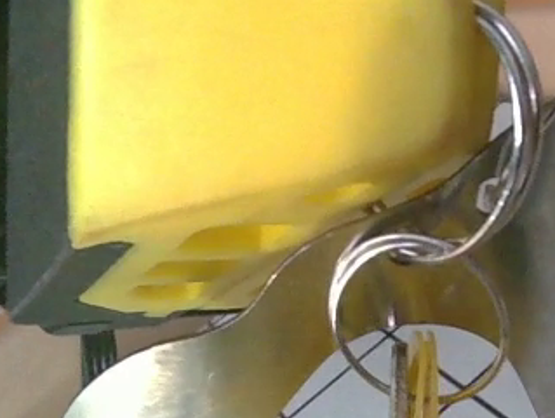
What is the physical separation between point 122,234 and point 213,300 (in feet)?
0.103

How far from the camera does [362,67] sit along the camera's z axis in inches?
2.28

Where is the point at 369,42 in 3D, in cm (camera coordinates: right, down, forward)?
(0.8, -1.4, 5.8)

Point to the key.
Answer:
[407,401]

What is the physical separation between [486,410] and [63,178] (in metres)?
0.386

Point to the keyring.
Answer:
[524, 140]

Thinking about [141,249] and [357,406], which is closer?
[141,249]

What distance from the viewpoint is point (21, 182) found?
82 millimetres

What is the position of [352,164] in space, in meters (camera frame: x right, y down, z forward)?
(0.006, -0.004, 0.059)

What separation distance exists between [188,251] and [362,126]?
0.079ft

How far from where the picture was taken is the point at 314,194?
62mm

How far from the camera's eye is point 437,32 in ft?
0.185

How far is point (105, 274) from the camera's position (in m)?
0.076

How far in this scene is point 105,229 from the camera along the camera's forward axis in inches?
2.55

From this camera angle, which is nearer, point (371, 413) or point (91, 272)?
point (91, 272)

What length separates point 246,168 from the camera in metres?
0.061

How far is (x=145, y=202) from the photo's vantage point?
6.3 cm

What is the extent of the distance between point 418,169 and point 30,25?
0.045 meters
